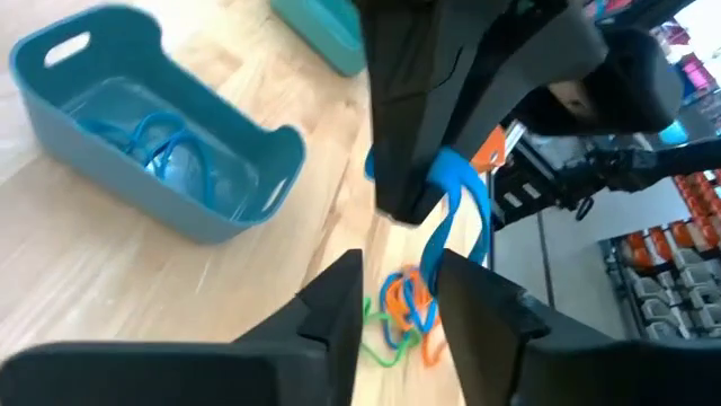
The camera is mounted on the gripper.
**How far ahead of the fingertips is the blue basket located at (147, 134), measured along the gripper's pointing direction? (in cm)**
16.6 centimetres

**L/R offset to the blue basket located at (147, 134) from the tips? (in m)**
0.167 metres to the left

